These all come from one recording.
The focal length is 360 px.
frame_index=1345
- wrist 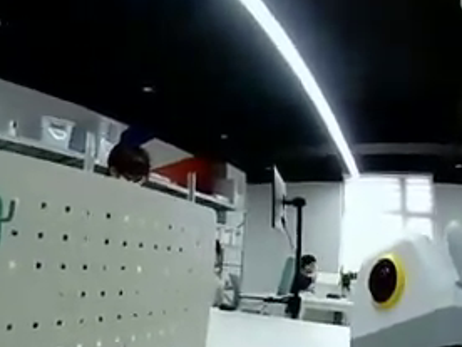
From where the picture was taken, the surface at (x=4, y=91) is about 260 cm away.
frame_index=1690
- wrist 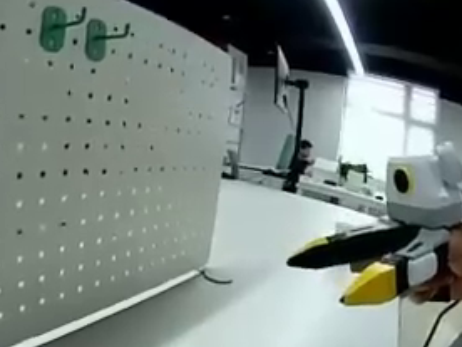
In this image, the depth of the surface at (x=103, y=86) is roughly 34 cm.
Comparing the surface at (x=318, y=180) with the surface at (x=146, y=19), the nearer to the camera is the surface at (x=146, y=19).
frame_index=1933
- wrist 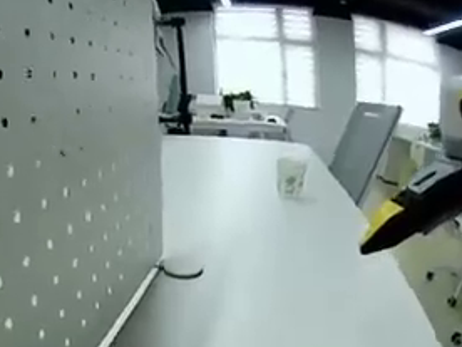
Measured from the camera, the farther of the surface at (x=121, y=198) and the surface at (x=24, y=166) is the surface at (x=121, y=198).
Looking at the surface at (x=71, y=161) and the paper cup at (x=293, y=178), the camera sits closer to the surface at (x=71, y=161).
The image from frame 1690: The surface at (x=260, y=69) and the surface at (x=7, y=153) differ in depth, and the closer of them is the surface at (x=7, y=153).
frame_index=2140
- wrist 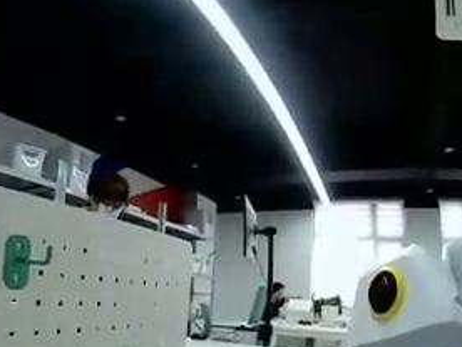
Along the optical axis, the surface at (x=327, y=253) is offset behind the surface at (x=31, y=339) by 529 cm.
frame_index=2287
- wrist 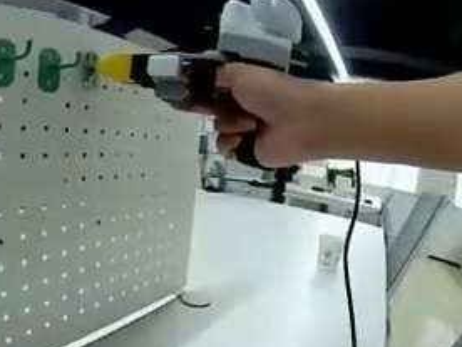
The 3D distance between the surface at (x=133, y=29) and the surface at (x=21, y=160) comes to 439 cm.
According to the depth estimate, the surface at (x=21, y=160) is 28 cm from the camera.
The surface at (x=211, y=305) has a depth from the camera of 55 cm.
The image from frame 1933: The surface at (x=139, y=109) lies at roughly 35 cm from the camera.
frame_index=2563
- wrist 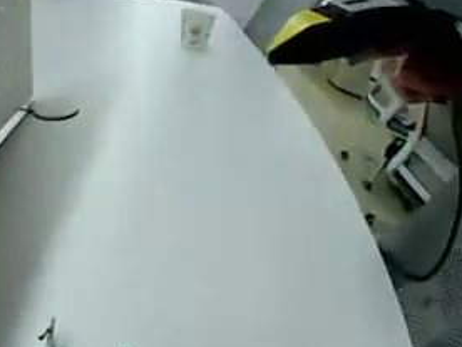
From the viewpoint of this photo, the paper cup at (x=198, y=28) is 69 cm away.
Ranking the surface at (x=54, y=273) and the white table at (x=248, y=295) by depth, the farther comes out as the white table at (x=248, y=295).
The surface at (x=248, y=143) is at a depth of 39 cm.
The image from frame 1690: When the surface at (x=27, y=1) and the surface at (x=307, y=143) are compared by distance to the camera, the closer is the surface at (x=27, y=1).
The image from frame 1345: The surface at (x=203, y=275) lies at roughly 48 cm from the camera.
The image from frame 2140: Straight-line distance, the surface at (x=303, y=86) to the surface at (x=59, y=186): 234 cm.
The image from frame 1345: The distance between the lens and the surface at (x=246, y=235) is 540 cm.
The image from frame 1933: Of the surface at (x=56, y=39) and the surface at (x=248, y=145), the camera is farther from the surface at (x=248, y=145).
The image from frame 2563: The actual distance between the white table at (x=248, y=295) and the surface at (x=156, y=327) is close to 6 cm.
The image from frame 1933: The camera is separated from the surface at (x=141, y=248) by 36 cm.
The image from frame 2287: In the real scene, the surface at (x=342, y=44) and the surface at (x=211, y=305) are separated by 491 cm, point to point.
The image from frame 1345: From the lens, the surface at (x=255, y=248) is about 527 cm away.
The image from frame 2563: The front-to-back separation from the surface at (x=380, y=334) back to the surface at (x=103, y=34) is 49 cm.
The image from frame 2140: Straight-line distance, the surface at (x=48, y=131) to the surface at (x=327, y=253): 441 cm.
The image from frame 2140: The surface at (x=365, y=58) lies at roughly 279 cm from the camera.
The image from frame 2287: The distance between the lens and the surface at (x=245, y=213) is 154 cm.
